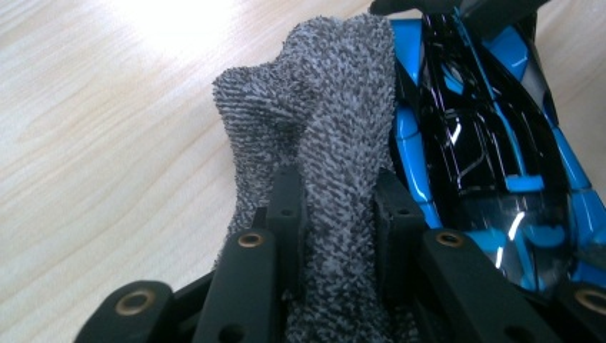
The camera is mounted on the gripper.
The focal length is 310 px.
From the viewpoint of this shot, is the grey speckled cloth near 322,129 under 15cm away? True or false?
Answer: True.
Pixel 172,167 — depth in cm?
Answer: 13.3
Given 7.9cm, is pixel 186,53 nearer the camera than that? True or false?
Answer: False.
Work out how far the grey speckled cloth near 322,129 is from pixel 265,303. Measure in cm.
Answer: 4.4
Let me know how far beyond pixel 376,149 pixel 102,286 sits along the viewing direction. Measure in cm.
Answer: 3.0
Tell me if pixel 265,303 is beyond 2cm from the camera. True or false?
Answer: True.
